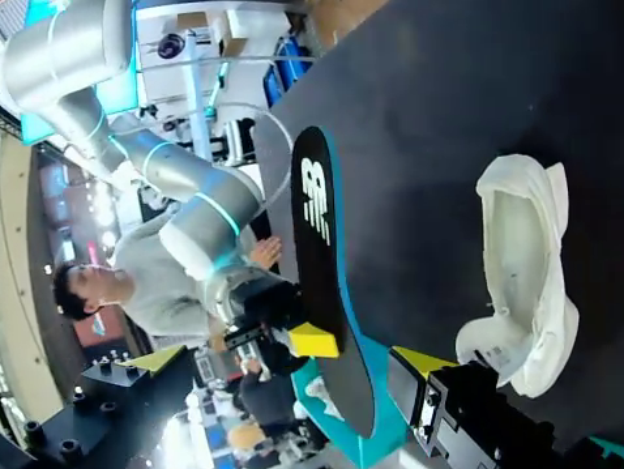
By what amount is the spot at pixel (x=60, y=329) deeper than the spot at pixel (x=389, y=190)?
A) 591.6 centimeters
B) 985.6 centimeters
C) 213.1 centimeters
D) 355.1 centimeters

D) 355.1 centimeters

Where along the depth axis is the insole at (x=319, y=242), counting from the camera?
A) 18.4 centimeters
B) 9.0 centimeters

A) 18.4 centimeters

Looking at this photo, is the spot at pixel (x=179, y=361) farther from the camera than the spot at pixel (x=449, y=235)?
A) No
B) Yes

A) No

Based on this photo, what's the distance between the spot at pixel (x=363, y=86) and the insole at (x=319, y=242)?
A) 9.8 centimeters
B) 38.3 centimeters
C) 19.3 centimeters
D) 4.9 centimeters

B) 38.3 centimeters

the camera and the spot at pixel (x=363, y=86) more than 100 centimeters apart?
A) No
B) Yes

A) No

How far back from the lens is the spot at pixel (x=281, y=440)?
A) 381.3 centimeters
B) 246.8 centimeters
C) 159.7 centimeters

A) 381.3 centimeters

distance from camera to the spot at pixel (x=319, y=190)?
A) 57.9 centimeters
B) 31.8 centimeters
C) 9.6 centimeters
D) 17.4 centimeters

D) 17.4 centimeters

